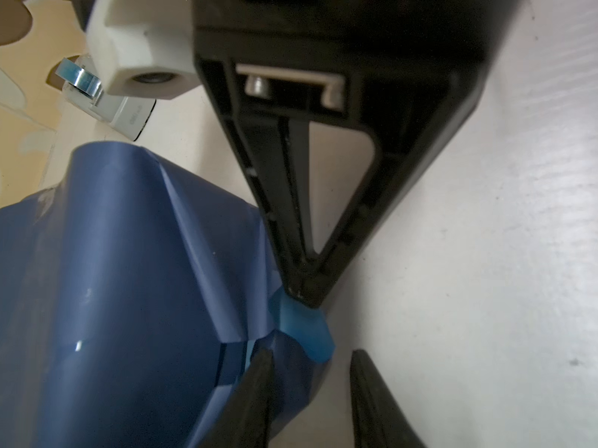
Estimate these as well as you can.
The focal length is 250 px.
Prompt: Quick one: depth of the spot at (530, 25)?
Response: 0.108 meters

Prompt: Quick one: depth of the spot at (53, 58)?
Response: 0.516 meters

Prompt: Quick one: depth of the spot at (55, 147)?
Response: 0.474 meters

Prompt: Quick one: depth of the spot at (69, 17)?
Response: 0.543 meters

